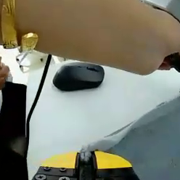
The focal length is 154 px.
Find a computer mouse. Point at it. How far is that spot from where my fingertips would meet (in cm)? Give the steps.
Where the fingertips would meet: at (94, 147), depth ≈ 12.8 cm
Computer mouse: at (78, 75), depth ≈ 28.0 cm
Ahead = object depth - fingertip depth = 28.0 - 12.8 = 15.2 cm
Right of the fingertips ≈ -1.7 cm
Down from the fingertips ≈ -7.2 cm
Total distance = √(ahead² + right² + down²) = √(15.2² + (-1.7)² + (-7.2)²) = 16.9 cm
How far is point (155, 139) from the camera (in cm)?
16.1
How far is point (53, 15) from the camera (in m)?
0.072
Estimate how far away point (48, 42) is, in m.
0.082
